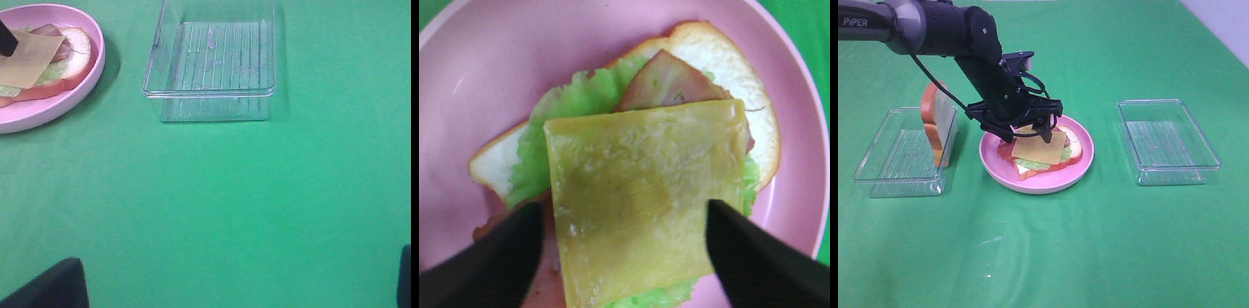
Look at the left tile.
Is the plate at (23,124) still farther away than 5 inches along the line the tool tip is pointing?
Yep
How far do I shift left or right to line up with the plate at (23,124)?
That's 21 centimeters to the left.
